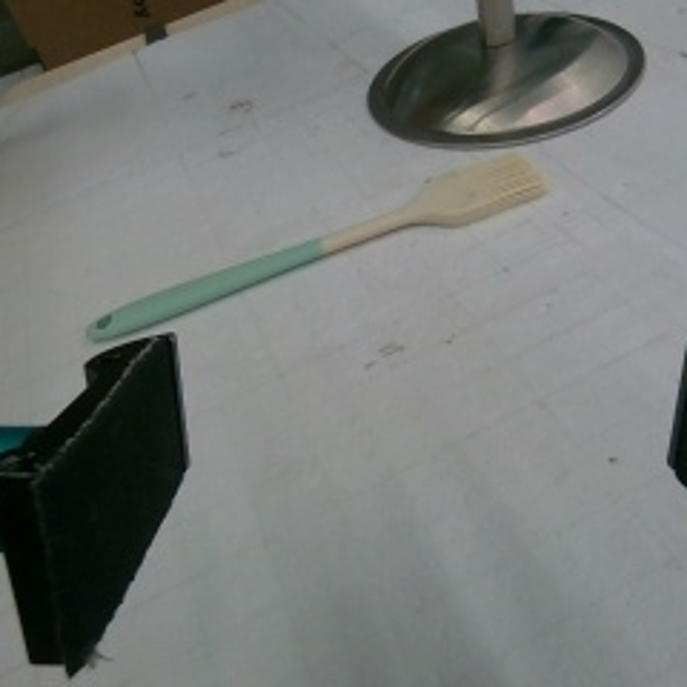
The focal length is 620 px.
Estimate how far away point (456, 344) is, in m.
0.22
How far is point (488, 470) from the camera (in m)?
0.18
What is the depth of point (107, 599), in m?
0.08
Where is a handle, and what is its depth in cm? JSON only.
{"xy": [204, 290], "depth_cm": 26.4}
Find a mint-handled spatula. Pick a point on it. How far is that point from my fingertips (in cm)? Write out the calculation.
Where the fingertips would meet: at (412, 390), depth ≈ 11.2 cm
Mint-handled spatula: at (476, 193), depth ≈ 26.5 cm
Ahead = object depth − fingertip depth = 26.5 − 11.2 = 15.3 cm
Right of the fingertips ≈ 4.0 cm
Down from the fingertips ≈ -7.3 cm
Straight-line distance = √(ahead² + right² + down²) = √(15.3² + 4.0² + (-7.3)²) = 17.4 cm
